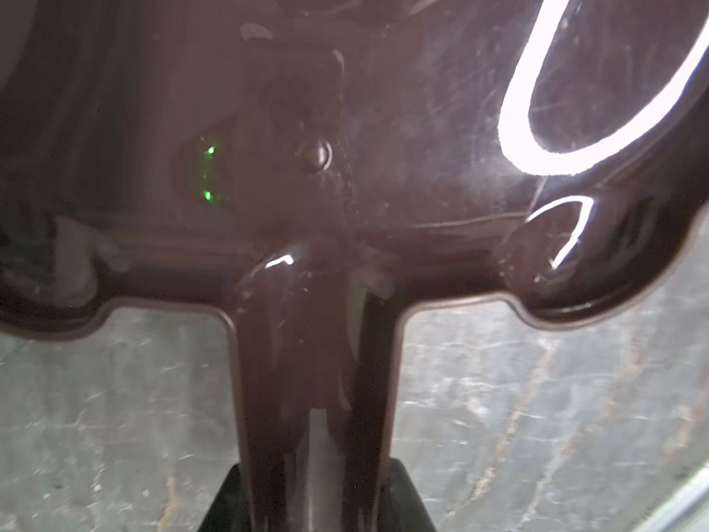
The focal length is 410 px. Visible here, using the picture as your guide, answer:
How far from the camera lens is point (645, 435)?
0.546 ft

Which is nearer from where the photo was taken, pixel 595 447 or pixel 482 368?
pixel 482 368

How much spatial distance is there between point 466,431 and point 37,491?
6.69 inches

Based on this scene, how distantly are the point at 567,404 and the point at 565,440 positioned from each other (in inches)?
0.70

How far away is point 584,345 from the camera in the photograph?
144mm

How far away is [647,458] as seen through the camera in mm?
173

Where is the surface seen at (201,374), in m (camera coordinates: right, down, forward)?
(-0.052, 0.034, 0.136)

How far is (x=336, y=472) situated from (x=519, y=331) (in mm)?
82

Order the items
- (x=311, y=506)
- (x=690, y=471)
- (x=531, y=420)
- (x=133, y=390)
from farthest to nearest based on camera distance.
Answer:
1. (x=690, y=471)
2. (x=531, y=420)
3. (x=133, y=390)
4. (x=311, y=506)

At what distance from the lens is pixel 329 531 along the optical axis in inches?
2.79

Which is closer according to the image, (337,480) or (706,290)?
(337,480)

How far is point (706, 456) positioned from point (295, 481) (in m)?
0.177

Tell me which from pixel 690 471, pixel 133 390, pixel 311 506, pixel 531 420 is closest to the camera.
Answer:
pixel 311 506

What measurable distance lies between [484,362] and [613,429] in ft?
0.203

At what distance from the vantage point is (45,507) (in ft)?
0.529

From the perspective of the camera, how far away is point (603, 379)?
0.496 feet

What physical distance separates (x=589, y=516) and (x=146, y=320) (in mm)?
195

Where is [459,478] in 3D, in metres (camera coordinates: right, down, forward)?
(0.041, 0.078, 0.170)

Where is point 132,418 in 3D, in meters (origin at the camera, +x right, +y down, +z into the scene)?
(-0.080, 0.051, 0.143)

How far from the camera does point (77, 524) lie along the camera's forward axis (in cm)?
16.8

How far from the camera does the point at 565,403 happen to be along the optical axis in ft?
0.510

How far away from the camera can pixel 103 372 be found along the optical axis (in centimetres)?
13.2

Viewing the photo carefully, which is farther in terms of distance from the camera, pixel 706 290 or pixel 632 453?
pixel 632 453
